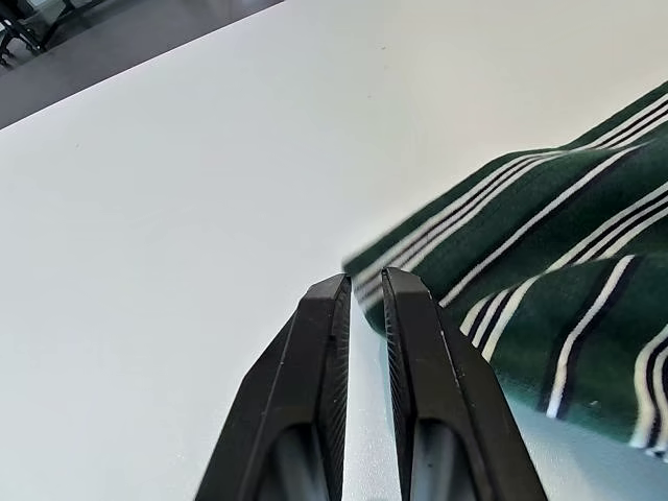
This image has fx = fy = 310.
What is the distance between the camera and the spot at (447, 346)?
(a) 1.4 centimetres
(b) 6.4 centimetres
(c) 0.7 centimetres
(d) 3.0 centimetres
b
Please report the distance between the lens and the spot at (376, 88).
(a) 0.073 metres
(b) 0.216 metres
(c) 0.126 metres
b
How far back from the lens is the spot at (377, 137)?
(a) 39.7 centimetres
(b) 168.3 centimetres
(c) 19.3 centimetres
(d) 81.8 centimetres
c
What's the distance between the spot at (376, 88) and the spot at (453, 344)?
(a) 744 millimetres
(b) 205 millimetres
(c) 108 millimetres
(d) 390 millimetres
b
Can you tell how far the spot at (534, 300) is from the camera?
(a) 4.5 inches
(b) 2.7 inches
a
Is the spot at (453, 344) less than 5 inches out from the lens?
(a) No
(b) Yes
b
